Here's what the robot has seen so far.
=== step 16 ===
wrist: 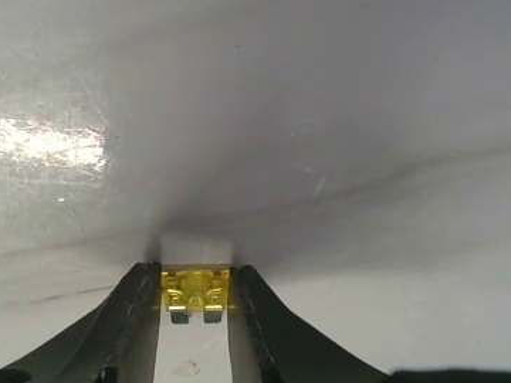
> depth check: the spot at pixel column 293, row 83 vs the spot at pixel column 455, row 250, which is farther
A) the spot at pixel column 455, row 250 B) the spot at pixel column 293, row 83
A
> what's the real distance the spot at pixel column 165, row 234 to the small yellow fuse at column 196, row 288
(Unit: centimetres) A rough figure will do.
2 centimeters
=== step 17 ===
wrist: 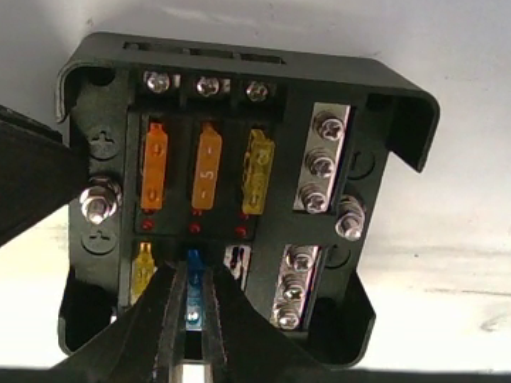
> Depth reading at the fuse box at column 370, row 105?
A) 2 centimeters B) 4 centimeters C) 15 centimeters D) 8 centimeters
C
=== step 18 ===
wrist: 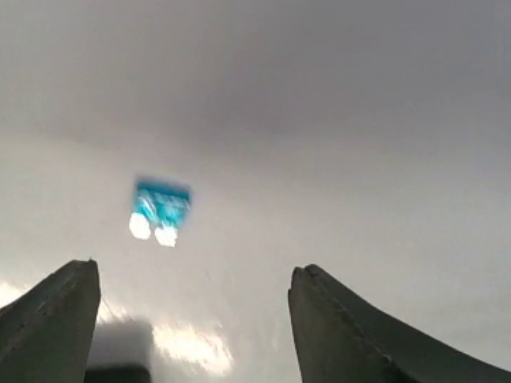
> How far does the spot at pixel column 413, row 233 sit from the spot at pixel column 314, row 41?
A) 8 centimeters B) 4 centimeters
A
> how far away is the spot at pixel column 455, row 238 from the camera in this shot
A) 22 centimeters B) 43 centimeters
A
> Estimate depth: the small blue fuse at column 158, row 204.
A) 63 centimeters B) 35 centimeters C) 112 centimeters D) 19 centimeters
D
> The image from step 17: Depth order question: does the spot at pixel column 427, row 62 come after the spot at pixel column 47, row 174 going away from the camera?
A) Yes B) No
A
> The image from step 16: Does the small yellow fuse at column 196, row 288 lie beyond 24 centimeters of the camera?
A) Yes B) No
B
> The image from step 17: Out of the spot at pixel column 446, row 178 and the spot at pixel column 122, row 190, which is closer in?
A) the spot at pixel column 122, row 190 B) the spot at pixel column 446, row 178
A
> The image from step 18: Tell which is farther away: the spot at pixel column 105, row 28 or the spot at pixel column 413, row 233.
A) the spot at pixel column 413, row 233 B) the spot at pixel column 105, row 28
A
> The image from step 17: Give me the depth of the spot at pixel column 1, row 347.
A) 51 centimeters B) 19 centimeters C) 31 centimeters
B
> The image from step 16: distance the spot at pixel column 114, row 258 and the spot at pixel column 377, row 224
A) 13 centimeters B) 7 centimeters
B
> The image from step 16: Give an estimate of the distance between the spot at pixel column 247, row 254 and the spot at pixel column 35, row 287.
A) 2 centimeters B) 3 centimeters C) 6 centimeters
C
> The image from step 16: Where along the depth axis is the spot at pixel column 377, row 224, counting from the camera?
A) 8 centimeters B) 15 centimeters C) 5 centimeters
B
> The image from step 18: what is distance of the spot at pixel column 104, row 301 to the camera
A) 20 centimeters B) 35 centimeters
A
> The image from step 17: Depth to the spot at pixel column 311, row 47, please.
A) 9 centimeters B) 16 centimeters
B
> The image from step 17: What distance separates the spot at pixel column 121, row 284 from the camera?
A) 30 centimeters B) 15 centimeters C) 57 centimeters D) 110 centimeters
B
